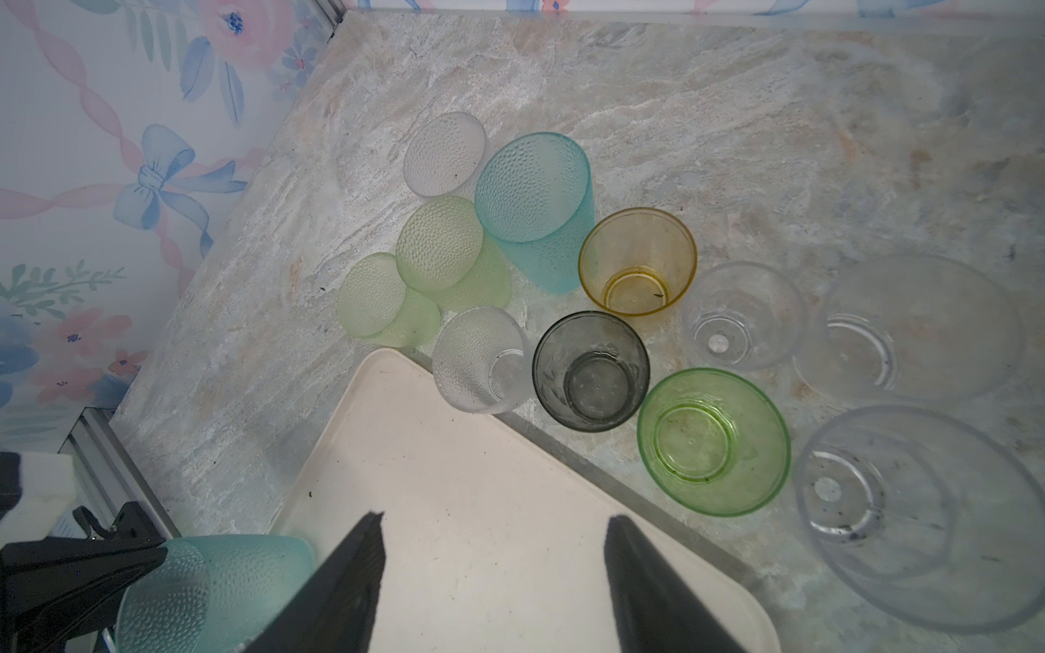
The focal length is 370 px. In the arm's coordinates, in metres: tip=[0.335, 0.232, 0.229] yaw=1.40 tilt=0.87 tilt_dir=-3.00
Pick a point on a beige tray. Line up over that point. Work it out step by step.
Beige tray: at (495, 520)
Spot straight below the gripper: (586, 489)
Offset right in the image: about -0.076 m
Offset up in the image: about -0.022 m
Image right, in the arm's axes = (cos(yaw), sin(yaw)) = (cos(1.40), sin(1.40)) = (0.170, 0.985)
Image up, in the arm's axes = (-sin(yaw), cos(yaw)) = (-0.985, 0.170)
Move = offset right * image right + offset up * image up = -0.076 * (0.170, 0.985) + (-0.022) * (-0.985, 0.170) = (0.009, -0.079) m
New position = tip + move = (0.335, 0.232) + (0.009, -0.079) = (0.344, 0.153) m
Distance to move = sqrt(0.009^2 + (-0.079)^2) = 0.080 m
Lined up to begin with (within 0.02 m)? 0.080 >= 0.02, so no
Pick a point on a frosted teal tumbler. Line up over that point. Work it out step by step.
Frosted teal tumbler: at (535, 205)
Spot straight below the gripper: (586, 489)
Offset right in the image: about -0.006 m
Offset up in the image: about 0.169 m
Image right, in the arm's axes = (cos(yaw), sin(yaw)) = (cos(1.40), sin(1.40)) = (0.170, 0.985)
Image up, in the arm's axes = (-sin(yaw), cos(yaw)) = (-0.985, 0.170)
Move = offset right * image right + offset up * image up = -0.006 * (0.170, 0.985) + 0.169 * (-0.985, 0.170) = (-0.167, 0.023) m
New position = tip + move = (0.335, 0.232) + (-0.167, 0.023) = (0.168, 0.255) m
Distance to move = sqrt((-0.167)^2 + 0.023^2) = 0.169 m
Lined up to begin with (within 0.02 m)? 0.169 >= 0.02, so no
